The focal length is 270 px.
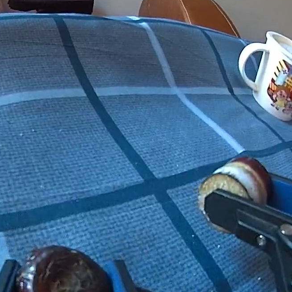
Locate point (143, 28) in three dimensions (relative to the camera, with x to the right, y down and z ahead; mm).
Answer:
(5, -136, 299)

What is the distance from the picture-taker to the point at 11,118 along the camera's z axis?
178 mm

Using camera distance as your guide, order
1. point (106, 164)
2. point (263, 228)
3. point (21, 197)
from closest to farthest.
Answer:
point (263, 228) → point (21, 197) → point (106, 164)

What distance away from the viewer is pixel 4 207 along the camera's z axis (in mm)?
126

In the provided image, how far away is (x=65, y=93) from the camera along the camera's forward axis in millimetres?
214

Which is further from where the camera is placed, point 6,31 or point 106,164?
point 6,31

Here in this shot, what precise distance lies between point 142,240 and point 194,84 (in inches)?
8.67

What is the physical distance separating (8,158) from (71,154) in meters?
0.042

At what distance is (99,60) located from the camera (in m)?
0.254

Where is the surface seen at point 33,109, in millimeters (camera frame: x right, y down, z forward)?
(-82, -30, 190)

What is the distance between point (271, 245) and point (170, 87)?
0.712 feet

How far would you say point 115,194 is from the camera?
0.527 feet

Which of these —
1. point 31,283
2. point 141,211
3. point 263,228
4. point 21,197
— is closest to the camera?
point 31,283

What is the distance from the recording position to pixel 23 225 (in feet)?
0.402

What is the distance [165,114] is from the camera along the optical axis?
0.249 m

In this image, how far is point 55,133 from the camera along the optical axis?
18.4cm

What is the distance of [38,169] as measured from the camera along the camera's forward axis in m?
0.154

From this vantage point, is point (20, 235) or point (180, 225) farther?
point (180, 225)

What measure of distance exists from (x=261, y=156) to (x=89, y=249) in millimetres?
197

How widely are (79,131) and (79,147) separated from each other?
0.017 metres

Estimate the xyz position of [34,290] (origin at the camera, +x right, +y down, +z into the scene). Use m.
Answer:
(-0.038, 0.051, 0.080)

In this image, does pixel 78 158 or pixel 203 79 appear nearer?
pixel 78 158

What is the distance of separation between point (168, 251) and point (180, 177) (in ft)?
0.199
